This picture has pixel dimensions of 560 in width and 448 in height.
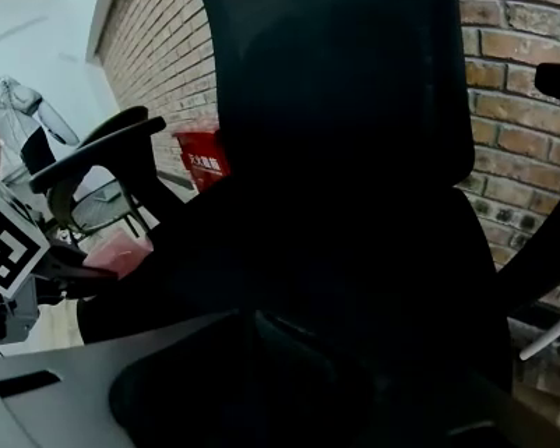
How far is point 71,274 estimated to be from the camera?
6.43 inches

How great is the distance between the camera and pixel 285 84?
13.04 inches

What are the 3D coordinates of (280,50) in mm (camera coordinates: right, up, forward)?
(9, 310, 308)

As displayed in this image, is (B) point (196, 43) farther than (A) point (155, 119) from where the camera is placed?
Yes

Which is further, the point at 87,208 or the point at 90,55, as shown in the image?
the point at 90,55

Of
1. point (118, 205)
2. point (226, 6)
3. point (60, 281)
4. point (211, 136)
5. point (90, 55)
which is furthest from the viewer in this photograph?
point (90, 55)

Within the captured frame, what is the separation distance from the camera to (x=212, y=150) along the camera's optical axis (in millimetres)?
638

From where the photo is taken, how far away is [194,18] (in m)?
0.543

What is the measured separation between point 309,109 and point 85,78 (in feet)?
8.217

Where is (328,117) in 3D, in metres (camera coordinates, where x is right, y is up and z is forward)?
(0.088, 0.179, 0.333)

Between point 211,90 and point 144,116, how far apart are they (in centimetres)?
30.9

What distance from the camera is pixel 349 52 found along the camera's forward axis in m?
0.266

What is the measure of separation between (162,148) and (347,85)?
5.391 feet

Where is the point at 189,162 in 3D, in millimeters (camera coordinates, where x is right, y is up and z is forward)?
(-404, 273, 856)

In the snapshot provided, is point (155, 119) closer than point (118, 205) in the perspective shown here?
Yes

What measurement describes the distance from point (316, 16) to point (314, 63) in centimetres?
8.6

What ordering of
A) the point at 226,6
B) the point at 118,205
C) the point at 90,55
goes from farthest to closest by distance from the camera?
the point at 90,55
the point at 118,205
the point at 226,6

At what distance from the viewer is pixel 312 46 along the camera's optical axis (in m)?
0.285

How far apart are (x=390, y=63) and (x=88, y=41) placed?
220.2 cm

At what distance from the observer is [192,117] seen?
0.969 m

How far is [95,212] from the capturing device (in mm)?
641

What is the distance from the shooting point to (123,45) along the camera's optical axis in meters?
0.900

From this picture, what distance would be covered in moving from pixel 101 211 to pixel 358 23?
967 mm
